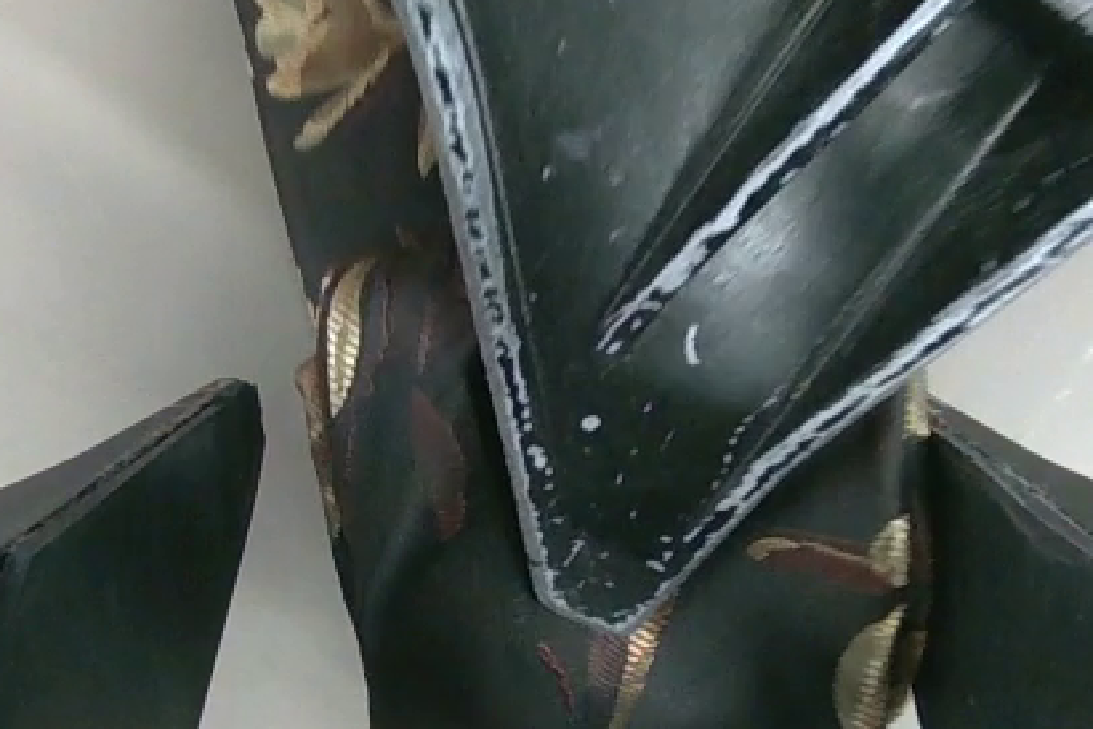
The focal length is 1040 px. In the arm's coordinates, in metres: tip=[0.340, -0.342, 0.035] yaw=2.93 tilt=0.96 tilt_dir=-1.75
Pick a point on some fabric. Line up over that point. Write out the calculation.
Fabric: pixel (761, 687)
Going straight down, the gripper lands at: (554, 404)
Offset right in the image: about 0.025 m
Offset up in the image: about -0.030 m
Image right, in the arm's axes = (cos(yaw), sin(yaw)) = (cos(2.93), sin(2.93)) = (-0.978, 0.210)
Image up, in the arm's axes = (-sin(yaw), cos(yaw)) = (-0.210, -0.978)
Move = offset right * image right + offset up * image up = 0.025 * (-0.978, 0.210) + (-0.030) * (-0.210, -0.978) = (-0.018, 0.035) m
Target = tip + move = (0.340, -0.342) + (-0.018, 0.035) = (0.322, -0.307) m
Distance to move = sqrt((-0.018)^2 + 0.035^2) = 0.039 m
Lined up already (within 0.02 m)? 0.039 >= 0.02, so no
